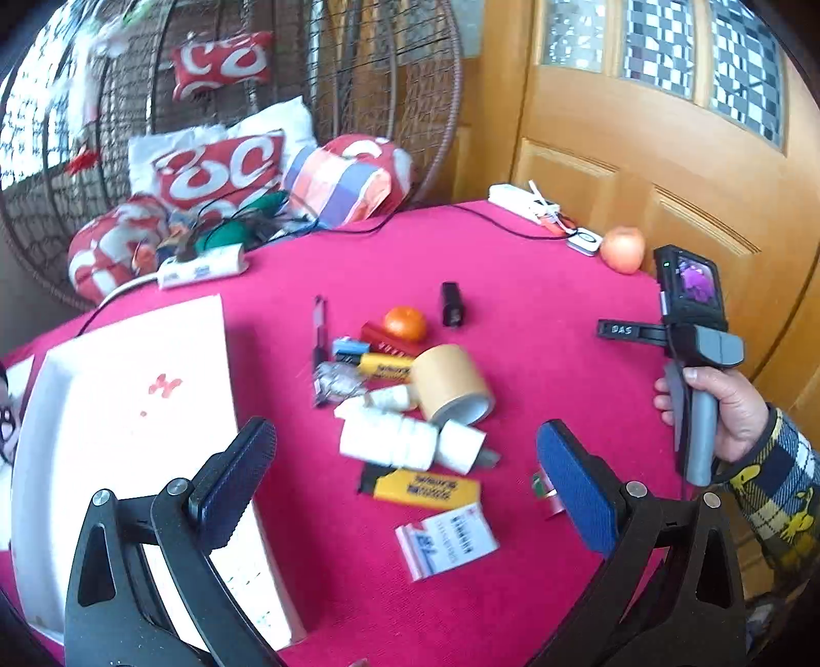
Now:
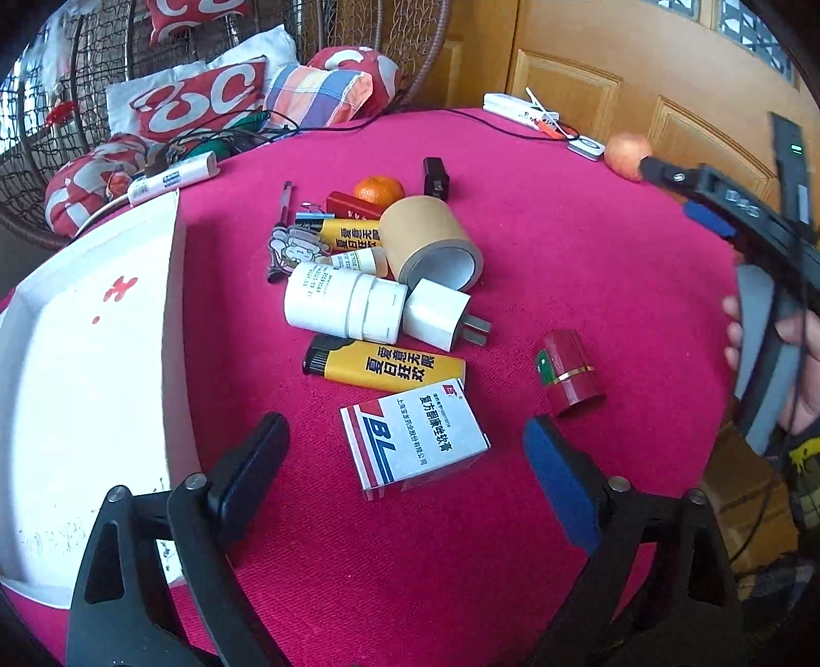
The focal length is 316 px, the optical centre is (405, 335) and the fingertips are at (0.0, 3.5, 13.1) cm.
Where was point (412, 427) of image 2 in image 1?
[446, 539]
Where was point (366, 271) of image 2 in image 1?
[403, 412]
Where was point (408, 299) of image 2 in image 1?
[439, 439]
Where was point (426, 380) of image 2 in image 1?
[453, 502]
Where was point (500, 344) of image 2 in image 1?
[506, 466]
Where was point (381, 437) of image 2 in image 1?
[425, 547]
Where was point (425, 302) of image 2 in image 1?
[451, 442]
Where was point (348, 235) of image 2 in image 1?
[384, 369]
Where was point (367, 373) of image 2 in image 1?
[408, 495]
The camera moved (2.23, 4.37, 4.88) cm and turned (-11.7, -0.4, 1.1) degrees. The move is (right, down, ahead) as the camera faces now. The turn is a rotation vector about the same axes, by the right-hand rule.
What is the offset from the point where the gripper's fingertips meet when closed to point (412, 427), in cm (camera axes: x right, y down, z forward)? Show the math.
Match in image 1: (446, 539)
Lens distortion: too large to triangulate
Estimated depth ≈ 11.8 cm
Right of the camera = (x − centre x) × depth ÷ focal length = (412 − 405) × 11.8 ÷ 316 = 0.3 cm
Down from the camera = (y − centre y) × depth ÷ focal length = (427 − 335) × 11.8 ÷ 316 = 3.4 cm
From the fingertips = (right, down, depth) − fingertips = (0.3, 3.4, 11.8) − (0.0, 3.5, 13.1) = (0.3, -0.1, -1.3) cm
Would closing now pinch that exact spot? yes
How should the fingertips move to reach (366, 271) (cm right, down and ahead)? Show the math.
Match in image 1: (403, 412)
Lens distortion: small
With the camera's turn undone = (403, 412) rotated by (11.7, 0.4, -1.1) degrees = (406, 346)
Disparity in y = 346 − 271 = 75 px
Pixels from centre = 346 − 335 = 11 px
Depth = (focal length × move down − pixels from centre × move ahead) ÷ disparity = (316 × 4.37 − 11 × 4.88) ÷ 75 = (1380.92 − 53.68) ÷ 75 = 1327.24 ÷ 75 = 17.7 cm
Right of the camera = (x − centre x) × depth ÷ focal length = (366 − 405) × 17.7 ÷ 316 = -2.2 cm
Down from the camera = (y − centre y) × depth ÷ focal length = (271 − 335) × 17.7 ÷ 316 = -3.6 cm
From the fingertips = (right, down, depth) − fingertips = (-2.2, -3.6, 17.7) − (0.0, 3.5, 13.1) = (-2.2, -7.1, 4.6) cm
Would closing now pinch that exact spot? no
